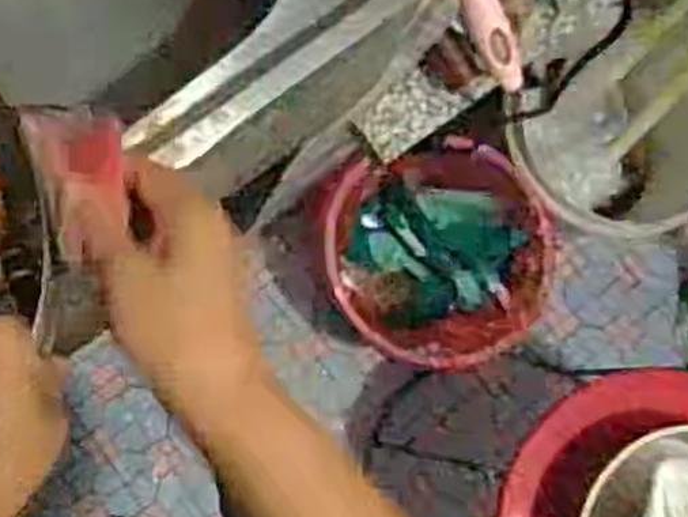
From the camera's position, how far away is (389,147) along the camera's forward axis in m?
0.912

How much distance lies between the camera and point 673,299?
1.452 meters

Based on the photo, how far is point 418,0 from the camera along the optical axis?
2.071ft

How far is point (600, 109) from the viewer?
127.0 cm

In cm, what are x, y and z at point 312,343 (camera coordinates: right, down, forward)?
(-4.5, 11.2, 137.8)

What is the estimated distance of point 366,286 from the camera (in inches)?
50.11

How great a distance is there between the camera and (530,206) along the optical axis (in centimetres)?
120.1

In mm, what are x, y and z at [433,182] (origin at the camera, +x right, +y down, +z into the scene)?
(99, -87, 1226)

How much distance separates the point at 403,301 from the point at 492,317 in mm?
106

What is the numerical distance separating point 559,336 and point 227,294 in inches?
41.92

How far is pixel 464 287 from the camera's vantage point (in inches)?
49.37

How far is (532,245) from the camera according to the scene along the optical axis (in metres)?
1.216

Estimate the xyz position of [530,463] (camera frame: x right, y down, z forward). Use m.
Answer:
(0.174, 0.195, 1.027)

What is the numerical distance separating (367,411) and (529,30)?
64.3 centimetres

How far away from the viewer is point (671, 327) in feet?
4.798
